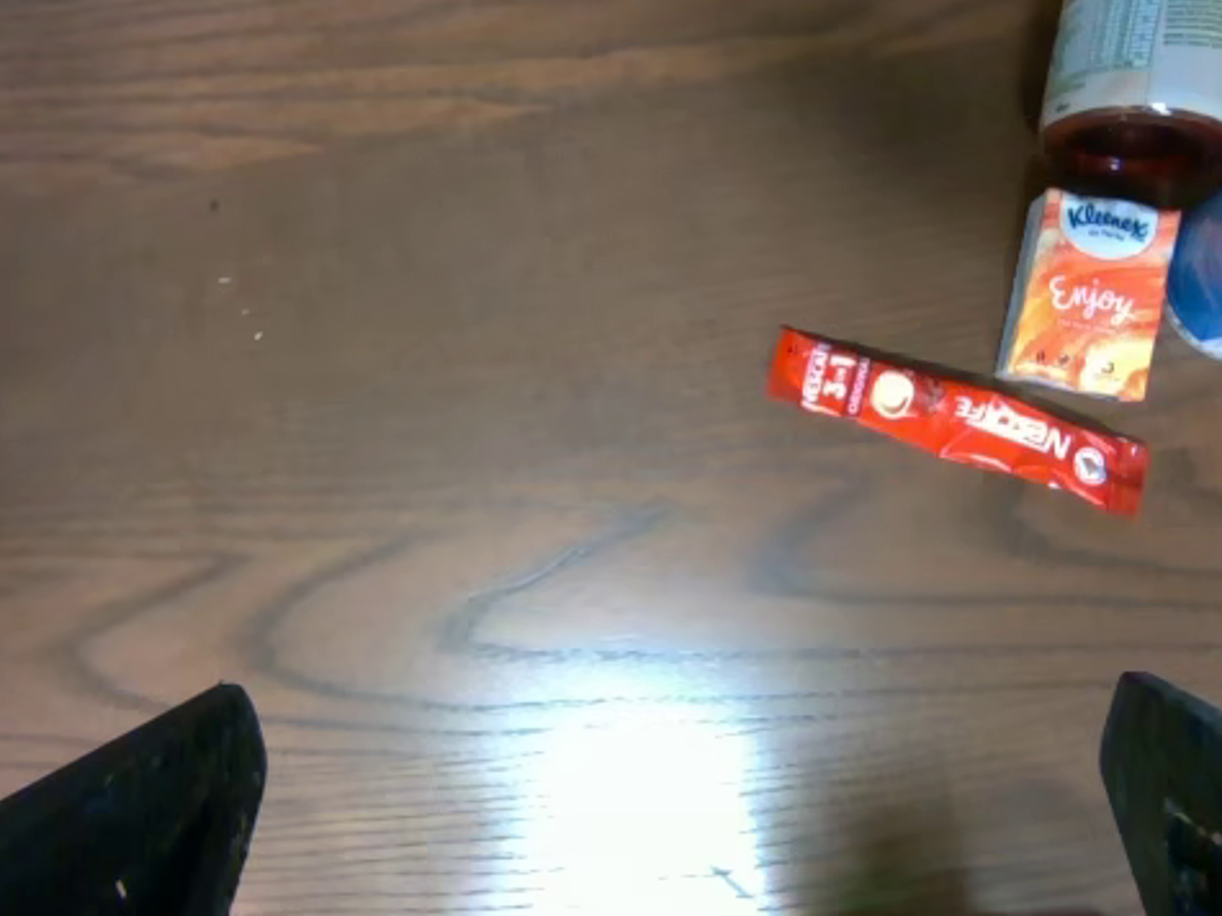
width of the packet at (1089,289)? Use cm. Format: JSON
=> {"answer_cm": 5.4}
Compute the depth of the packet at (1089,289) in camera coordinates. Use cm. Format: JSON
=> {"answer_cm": 31.1}
